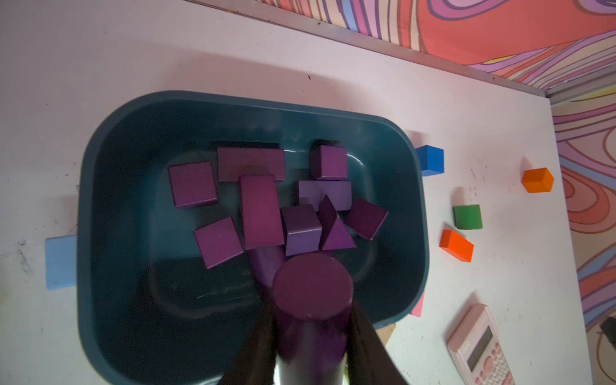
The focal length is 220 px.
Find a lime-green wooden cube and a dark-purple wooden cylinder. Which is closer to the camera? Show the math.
Lime-green wooden cube: pixel (467, 214), depth ~ 29.4 cm
Dark-purple wooden cylinder: pixel (313, 282), depth ~ 7.3 cm
Comparison: 7.3 < 29.4
Answer: dark-purple wooden cylinder
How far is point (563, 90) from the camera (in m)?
0.483
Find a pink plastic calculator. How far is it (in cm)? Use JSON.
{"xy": [475, 350], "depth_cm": 27.9}
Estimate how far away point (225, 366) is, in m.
0.129
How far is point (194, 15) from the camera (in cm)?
20.0
